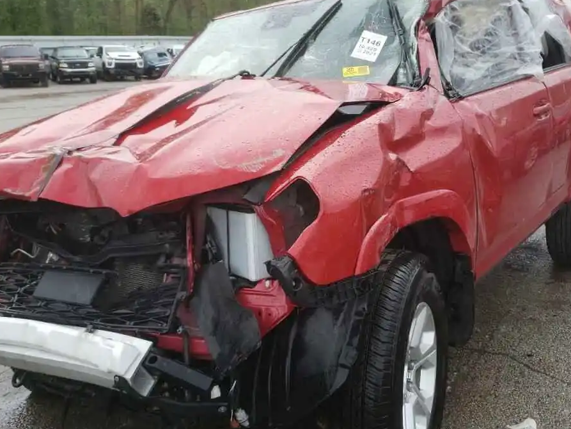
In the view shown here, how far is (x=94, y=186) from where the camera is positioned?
209cm

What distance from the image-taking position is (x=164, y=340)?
2.15m

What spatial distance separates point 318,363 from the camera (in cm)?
211

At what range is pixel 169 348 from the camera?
2154mm

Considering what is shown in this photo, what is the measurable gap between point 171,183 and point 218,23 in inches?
99.8

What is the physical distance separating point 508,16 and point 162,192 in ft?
9.21

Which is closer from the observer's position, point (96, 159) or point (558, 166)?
point (96, 159)

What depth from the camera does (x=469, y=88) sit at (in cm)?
318

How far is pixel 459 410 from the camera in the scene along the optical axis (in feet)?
10.4

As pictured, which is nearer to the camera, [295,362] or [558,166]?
[295,362]

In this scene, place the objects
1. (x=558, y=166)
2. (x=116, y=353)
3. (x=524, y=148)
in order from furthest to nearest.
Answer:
1. (x=558, y=166)
2. (x=524, y=148)
3. (x=116, y=353)

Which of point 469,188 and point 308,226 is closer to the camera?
point 308,226

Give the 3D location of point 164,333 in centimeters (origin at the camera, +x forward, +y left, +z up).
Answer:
(209, 39, -38)

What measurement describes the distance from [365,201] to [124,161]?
31.1 inches

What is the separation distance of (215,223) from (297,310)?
0.40 metres

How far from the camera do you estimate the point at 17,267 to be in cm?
244

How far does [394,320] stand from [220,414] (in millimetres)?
683

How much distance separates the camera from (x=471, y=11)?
3.59 m

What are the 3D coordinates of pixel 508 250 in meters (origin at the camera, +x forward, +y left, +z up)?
(3.59, -1.22, -0.19)

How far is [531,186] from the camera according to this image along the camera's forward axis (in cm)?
357

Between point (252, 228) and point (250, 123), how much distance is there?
44 cm

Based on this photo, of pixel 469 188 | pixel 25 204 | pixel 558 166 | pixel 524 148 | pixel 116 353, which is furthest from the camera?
pixel 558 166

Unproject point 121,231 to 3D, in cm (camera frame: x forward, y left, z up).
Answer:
(229, 57, -6)
